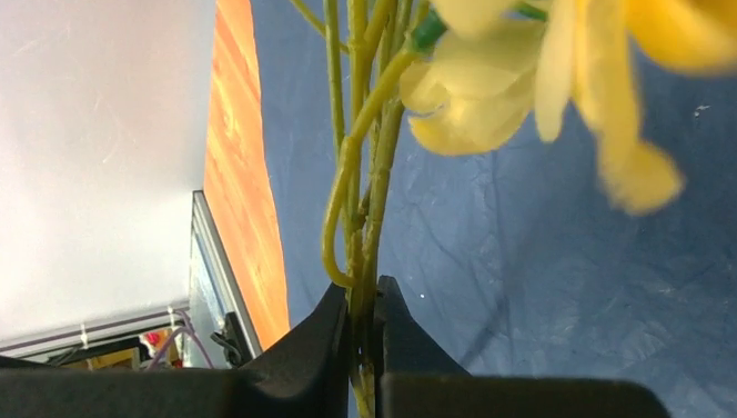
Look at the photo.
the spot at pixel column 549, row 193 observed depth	17.2 cm
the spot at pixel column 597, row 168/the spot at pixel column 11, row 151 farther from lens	The spot at pixel column 11, row 151
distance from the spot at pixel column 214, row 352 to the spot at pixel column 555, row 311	65.0 cm
